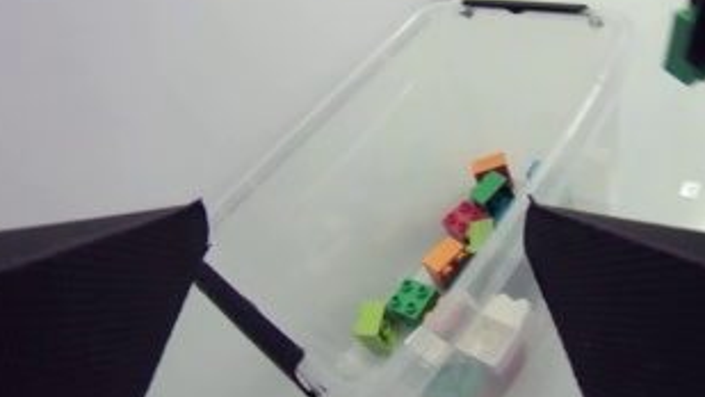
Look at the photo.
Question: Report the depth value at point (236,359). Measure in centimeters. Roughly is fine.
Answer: 47cm

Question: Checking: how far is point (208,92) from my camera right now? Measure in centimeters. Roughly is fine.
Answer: 58cm

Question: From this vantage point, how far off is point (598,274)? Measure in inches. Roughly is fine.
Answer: 3in

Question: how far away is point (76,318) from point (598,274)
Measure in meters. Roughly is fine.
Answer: 0.08m

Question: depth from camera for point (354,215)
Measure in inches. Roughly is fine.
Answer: 16in

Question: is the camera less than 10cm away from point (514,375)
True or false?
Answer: false

